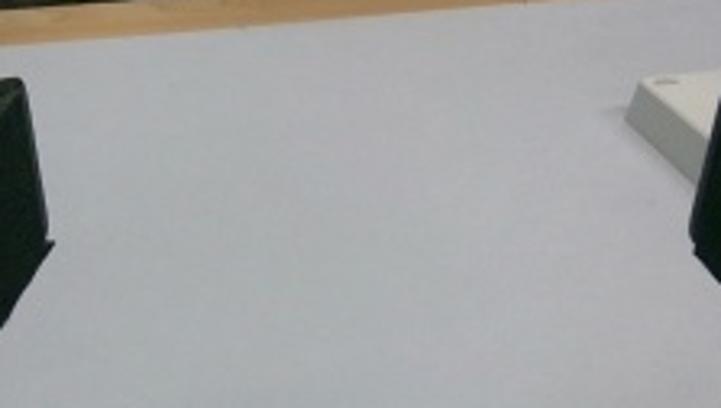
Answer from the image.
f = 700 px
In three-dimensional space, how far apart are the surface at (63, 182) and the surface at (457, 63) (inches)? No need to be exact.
Approx. 9 inches.
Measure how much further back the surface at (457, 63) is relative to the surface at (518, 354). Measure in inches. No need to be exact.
Approx. 7 inches.
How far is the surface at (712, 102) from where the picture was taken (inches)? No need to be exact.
Approx. 14 inches.
